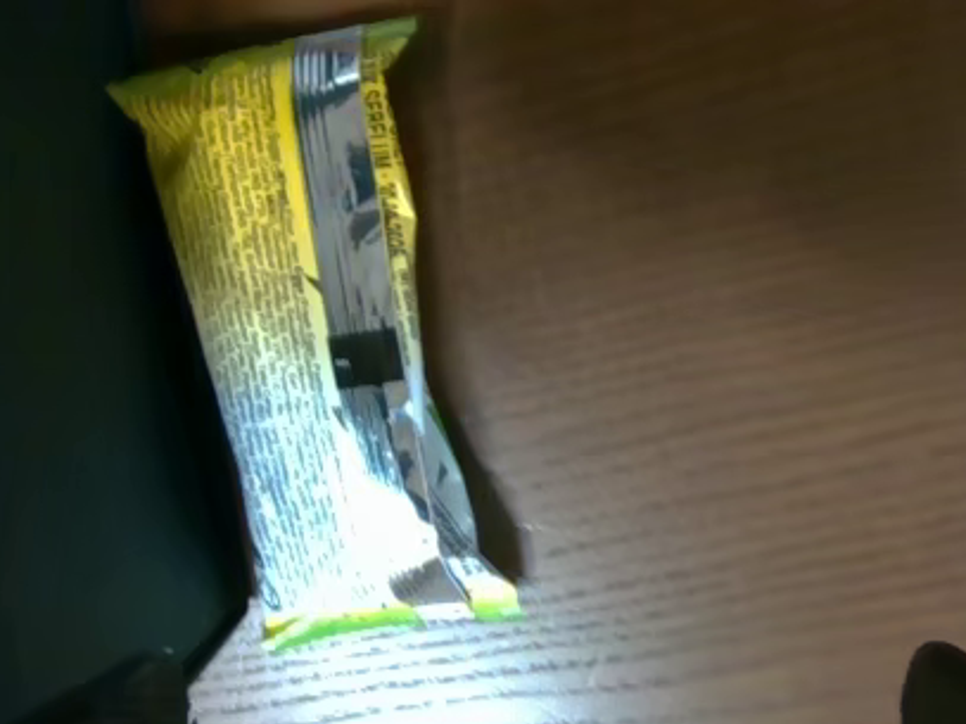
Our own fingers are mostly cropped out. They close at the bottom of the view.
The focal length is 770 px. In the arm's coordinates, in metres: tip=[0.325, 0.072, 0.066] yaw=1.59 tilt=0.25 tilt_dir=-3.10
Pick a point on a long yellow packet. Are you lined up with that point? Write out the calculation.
Long yellow packet: at (274, 157)
Going straight down, the gripper lands at: (538, 516)
Offset right in the picture ≈ -0.048 m
Offset up in the picture ≈ 0.074 m
Picture right, in the arm's axes = (cos(yaw), sin(yaw)) = (cos(1.59), sin(1.59)) = (-0.019, 1.000)
Picture up, in the arm's axes = (-sin(yaw), cos(yaw)) = (-1.000, -0.019)
Move = offset right × picture right + offset up × picture up = -0.048 × (-0.019, 1.000) + 0.074 × (-1.000, -0.019) = (-0.073, -0.049) m
Target = tip + move = (0.325, 0.072) + (-0.073, -0.049) = (0.252, 0.023) m
Distance to move = √((-0.073)² + (-0.049)²) = 0.088 m
Lined up (within 0.02 m)? 0.088 ≥ 0.02, so no
